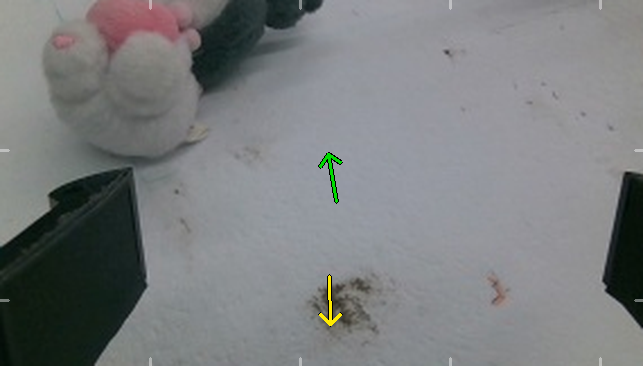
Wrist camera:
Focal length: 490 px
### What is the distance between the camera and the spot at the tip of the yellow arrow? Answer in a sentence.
The spot at the tip of the yellow arrow sits 0.163m from the camera.

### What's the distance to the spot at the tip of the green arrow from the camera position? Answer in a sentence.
From the viewpoint of this photo, the spot at the tip of the green arrow is 0.208m away.

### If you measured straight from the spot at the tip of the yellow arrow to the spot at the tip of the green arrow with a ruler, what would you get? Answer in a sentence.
The spot at the tip of the yellow arrow and the spot at the tip of the green arrow sit about 0.074m from each other.

